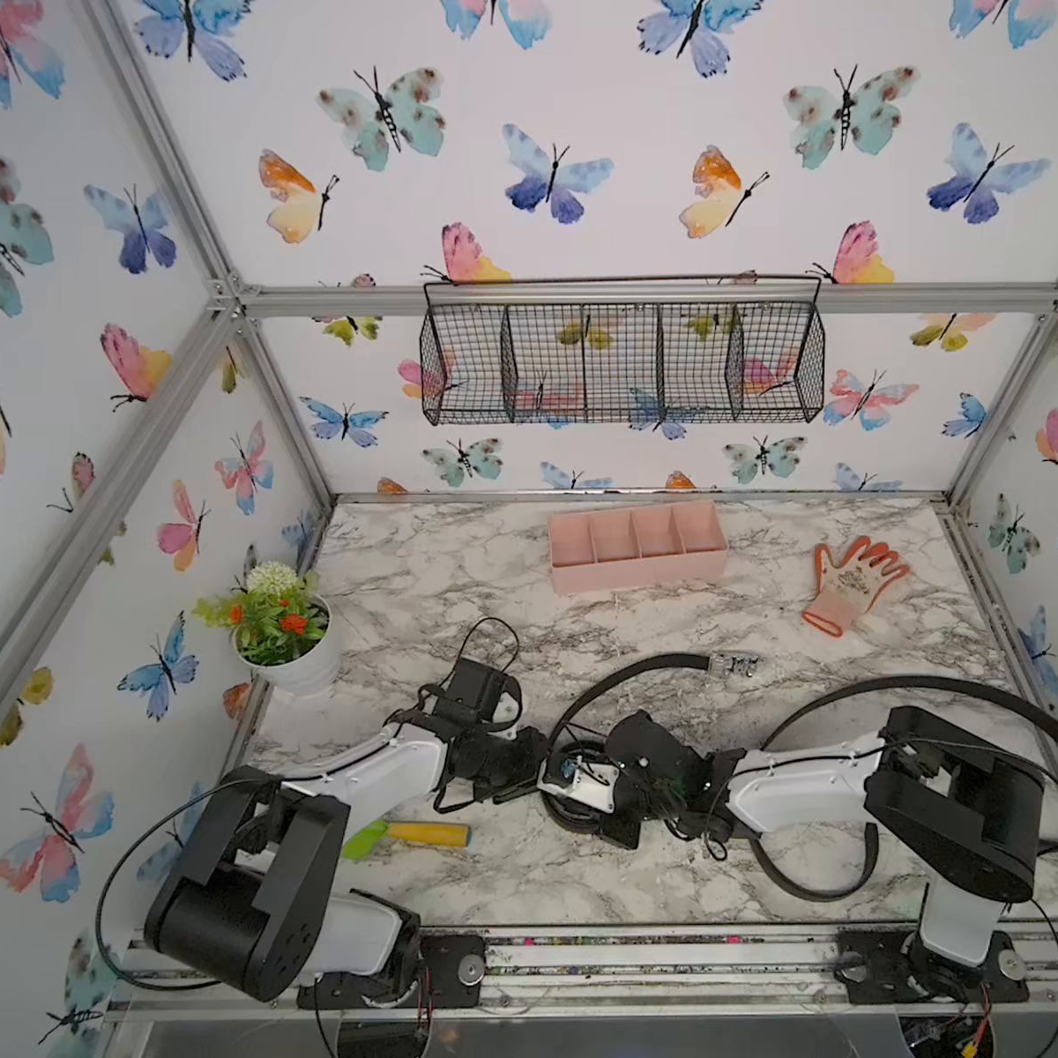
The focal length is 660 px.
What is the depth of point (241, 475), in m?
1.023
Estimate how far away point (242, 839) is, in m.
0.485
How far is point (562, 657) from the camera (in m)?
1.025
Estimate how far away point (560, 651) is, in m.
1.030
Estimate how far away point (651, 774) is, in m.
0.692
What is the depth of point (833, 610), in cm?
106.8
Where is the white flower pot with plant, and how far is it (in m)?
(279, 617), 0.871 m
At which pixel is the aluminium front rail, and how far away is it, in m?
(518, 959), 0.765 m
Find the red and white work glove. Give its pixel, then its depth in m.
(845, 589), 1.089 m
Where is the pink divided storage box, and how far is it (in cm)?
(646, 543), 116.5 cm
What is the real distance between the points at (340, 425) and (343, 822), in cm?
85.3
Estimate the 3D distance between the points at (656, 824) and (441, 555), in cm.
57.3
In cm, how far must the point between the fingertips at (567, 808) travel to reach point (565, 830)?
2.7
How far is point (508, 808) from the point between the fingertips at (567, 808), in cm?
8.1
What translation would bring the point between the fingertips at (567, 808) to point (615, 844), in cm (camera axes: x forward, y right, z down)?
-7.8, 6.1, 1.2
